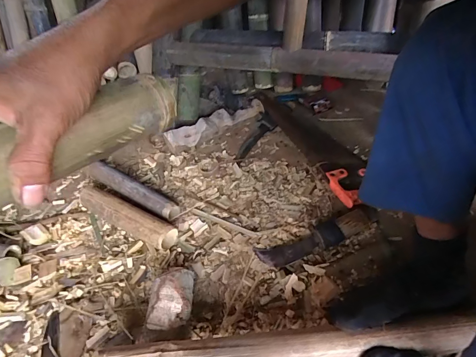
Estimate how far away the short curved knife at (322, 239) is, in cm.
64.9
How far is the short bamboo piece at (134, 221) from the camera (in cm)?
71.5
